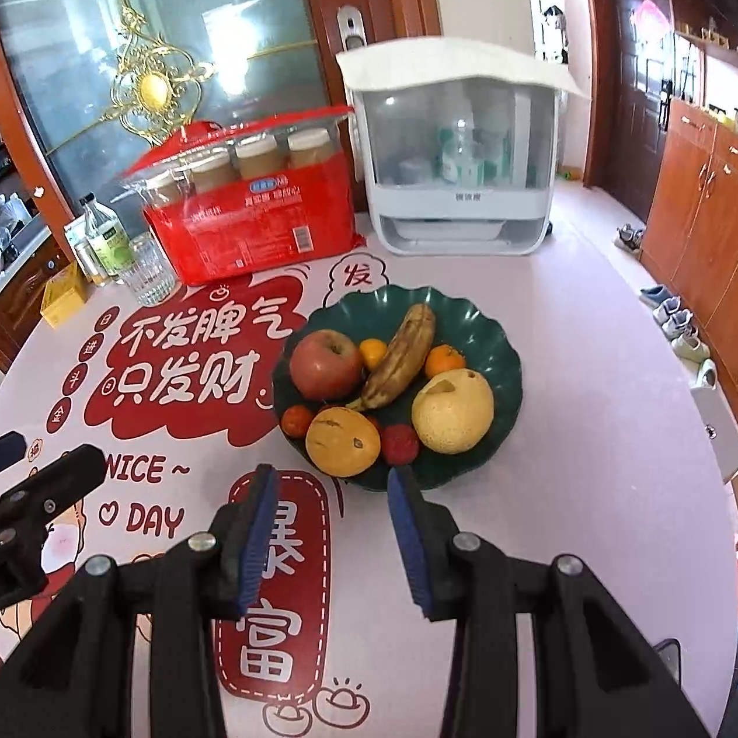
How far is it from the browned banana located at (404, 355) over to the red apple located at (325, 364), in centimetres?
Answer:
7.0 cm.
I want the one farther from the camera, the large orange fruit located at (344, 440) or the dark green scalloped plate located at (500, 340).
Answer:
The dark green scalloped plate.
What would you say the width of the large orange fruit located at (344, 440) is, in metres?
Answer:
0.055 m.
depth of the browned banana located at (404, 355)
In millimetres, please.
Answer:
308 mm.
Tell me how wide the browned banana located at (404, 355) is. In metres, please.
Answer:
0.035 m.
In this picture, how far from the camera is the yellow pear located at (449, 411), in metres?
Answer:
0.258 m.
